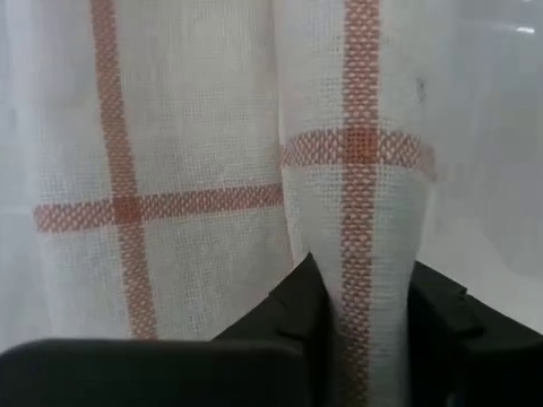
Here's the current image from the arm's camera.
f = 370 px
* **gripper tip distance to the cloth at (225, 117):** 61 mm
